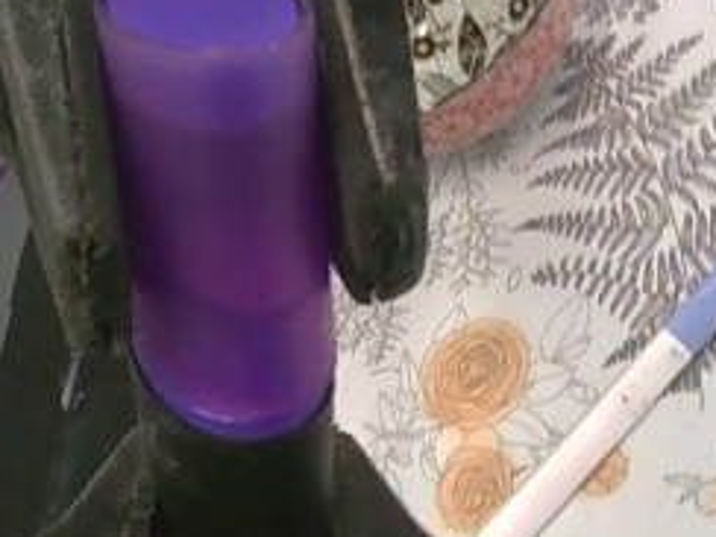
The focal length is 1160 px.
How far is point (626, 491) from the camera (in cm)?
32.8
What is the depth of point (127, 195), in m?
0.086
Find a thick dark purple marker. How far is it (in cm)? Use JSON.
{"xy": [209, 30], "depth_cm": 8.0}
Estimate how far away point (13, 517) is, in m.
0.486
